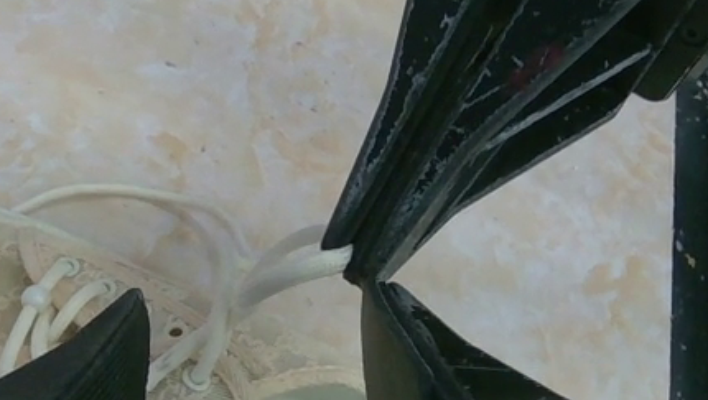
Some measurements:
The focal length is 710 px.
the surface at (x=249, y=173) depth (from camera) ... 14.1 inches
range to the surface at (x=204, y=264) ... 12.6 inches
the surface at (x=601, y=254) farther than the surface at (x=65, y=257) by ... 6.6 inches
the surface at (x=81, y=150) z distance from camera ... 13.0 inches
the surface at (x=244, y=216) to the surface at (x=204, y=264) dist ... 1.4 inches
